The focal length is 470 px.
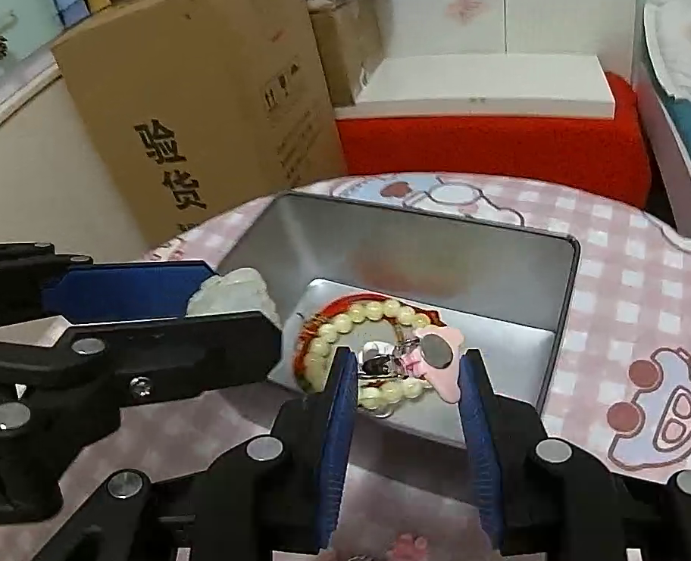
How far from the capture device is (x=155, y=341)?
3.77 inches

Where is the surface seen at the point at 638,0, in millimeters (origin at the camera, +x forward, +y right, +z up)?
(886, 747, 730)

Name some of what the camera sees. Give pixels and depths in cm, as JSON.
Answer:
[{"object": "jade carving", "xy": [235, 291], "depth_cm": 13.9}, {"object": "silver clasp", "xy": [435, 356], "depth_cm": 21.3}]

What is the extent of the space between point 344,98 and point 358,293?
0.944 metres

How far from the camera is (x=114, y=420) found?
83mm

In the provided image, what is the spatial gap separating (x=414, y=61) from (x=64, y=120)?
93.3 centimetres

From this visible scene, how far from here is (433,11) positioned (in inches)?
44.61

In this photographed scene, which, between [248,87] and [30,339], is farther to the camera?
[30,339]

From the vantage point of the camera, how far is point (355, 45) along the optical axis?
106.3 cm

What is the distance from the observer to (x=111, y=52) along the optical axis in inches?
27.36

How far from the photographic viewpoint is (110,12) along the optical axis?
2.417ft

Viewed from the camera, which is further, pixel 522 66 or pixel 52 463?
pixel 522 66

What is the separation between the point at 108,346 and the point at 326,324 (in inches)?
6.10

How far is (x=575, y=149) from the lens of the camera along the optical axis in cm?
94.1

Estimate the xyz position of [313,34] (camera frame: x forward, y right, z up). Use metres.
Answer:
(0.908, -0.081, 0.523)

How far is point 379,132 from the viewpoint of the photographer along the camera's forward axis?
107.9 centimetres

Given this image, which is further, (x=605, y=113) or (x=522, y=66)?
(x=522, y=66)

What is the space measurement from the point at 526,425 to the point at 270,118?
2.622 feet
